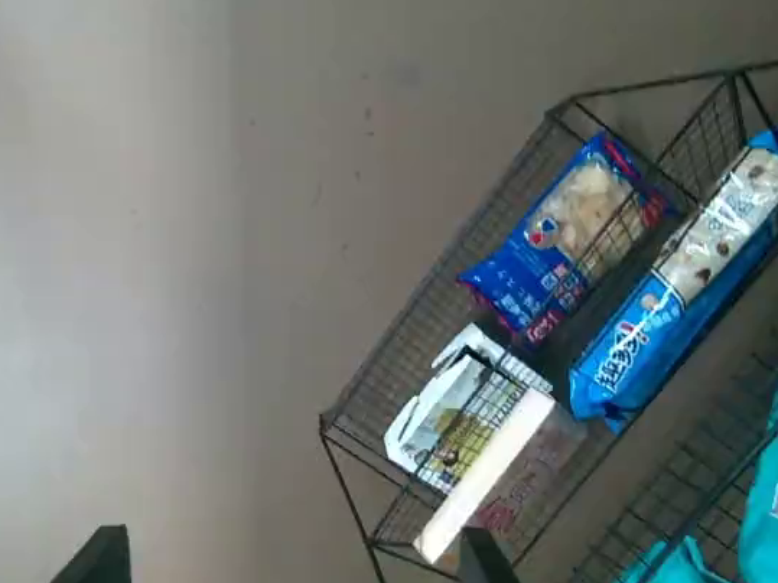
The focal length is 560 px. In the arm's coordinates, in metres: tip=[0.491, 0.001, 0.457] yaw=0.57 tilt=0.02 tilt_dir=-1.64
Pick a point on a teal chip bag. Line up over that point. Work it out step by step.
Teal chip bag: at (765, 527)
Going straight down, the gripper lands at: (327, 332)
Offset right in the image ~ 0.193 m
Offset up in the image ~ -0.040 m
Image right, in the arm's axes = (cos(yaw), sin(yaw)) = (cos(0.57), sin(0.57)) = (0.842, 0.540)
Image up, in the arm's axes = (-sin(yaw), cos(yaw)) = (-0.540, 0.842)
Move = offset right * image right + offset up * image up = 0.193 * (0.842, 0.540) + (-0.040) * (-0.540, 0.842) = (0.184, 0.071) m
Target = tip + move = (0.491, 0.001) + (0.184, 0.071) = (0.675, 0.072) m
Length of the move = sqrt(0.184**2 + 0.071**2) = 0.197 m
Lined up before the move (within 0.02 m)? 0.197 >= 0.02, so no
